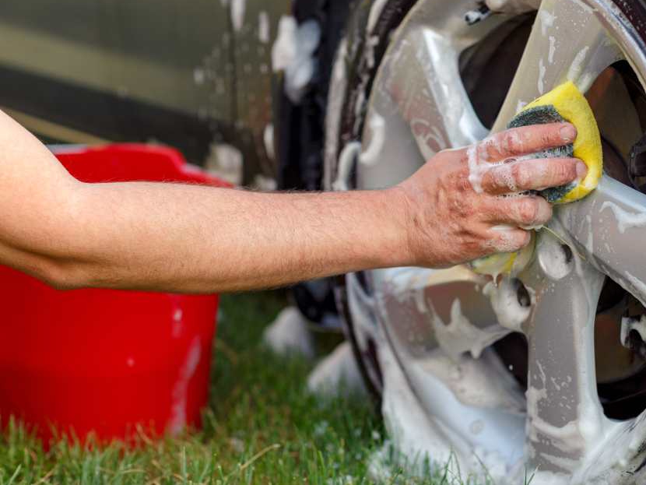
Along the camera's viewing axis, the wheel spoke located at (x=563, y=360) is 77.9 cm out.
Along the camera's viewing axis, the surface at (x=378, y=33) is 93.5 cm out.
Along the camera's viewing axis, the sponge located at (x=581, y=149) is 73.7 cm out.
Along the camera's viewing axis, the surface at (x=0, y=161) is 66.7 cm out.
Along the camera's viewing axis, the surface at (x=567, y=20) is 73.7 cm out.
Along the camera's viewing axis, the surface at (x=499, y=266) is 81.1 cm out.
